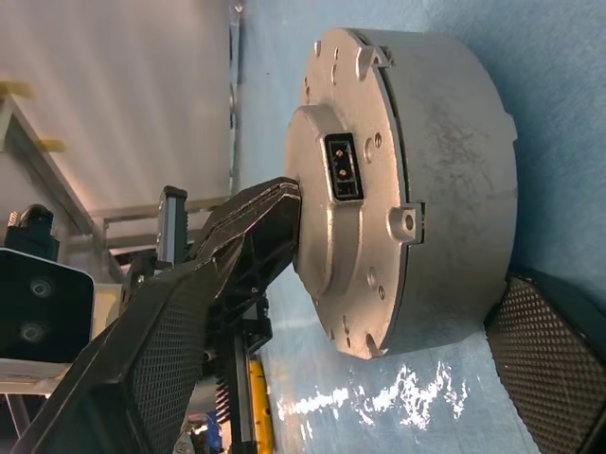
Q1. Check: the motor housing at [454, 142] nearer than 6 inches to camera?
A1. yes

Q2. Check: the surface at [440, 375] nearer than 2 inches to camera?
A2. no

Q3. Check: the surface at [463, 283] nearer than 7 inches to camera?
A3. yes

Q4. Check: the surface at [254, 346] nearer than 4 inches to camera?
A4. no

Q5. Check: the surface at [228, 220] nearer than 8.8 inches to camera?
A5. yes

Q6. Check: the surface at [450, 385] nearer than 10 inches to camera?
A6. yes

